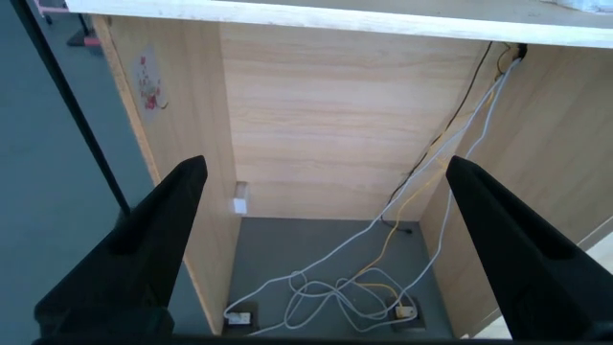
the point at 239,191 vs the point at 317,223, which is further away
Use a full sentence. Comparing the point at 317,223 and the point at 239,191, the more distant object is the point at 317,223.
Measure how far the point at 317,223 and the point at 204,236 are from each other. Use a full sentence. The direct distance between the point at 317,223 and the point at 204,236 works out to 0.6 meters.
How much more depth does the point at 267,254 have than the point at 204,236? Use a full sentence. The range offset of the point at 267,254 beyond the point at 204,236 is 0.4 meters.
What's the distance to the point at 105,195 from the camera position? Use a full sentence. By my estimate, the point at 105,195 is 1.4 meters from the camera.
